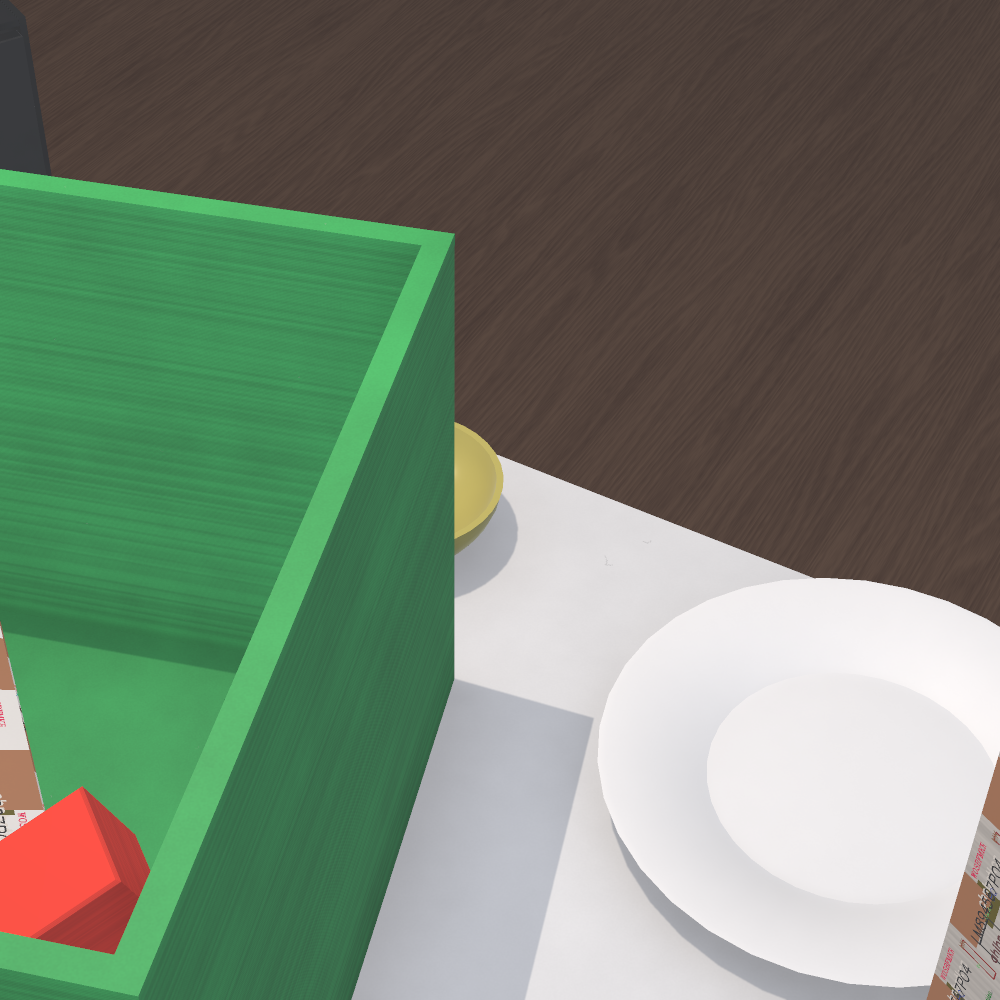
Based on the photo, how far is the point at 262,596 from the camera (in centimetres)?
77.3

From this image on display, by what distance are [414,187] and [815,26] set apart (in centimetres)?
77.7

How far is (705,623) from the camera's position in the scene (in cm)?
80.0

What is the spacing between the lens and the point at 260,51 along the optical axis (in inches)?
117.85

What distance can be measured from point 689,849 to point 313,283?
250 millimetres

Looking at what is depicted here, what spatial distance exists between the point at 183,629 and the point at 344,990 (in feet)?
0.622

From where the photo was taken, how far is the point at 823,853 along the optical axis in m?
0.728

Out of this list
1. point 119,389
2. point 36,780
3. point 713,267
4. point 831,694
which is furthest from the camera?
point 713,267

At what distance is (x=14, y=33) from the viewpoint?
1484 millimetres

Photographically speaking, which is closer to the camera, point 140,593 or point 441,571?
point 441,571

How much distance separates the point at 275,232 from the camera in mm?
650

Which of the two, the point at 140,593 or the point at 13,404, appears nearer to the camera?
the point at 13,404

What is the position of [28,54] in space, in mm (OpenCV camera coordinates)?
(-366, -345, 1507)

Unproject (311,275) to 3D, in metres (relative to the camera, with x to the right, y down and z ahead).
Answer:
(-0.064, -0.076, 0.659)

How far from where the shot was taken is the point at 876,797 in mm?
748

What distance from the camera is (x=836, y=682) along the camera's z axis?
79.1cm

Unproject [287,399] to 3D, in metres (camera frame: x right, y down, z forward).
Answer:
(-0.076, -0.036, 0.699)

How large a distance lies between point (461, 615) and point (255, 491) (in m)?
0.126

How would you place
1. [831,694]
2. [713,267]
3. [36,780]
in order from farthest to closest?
[713,267] > [831,694] > [36,780]

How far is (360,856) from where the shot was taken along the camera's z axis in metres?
0.658

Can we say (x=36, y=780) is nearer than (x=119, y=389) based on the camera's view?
Yes

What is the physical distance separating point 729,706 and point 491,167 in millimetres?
2066

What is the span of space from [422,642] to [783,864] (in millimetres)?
159
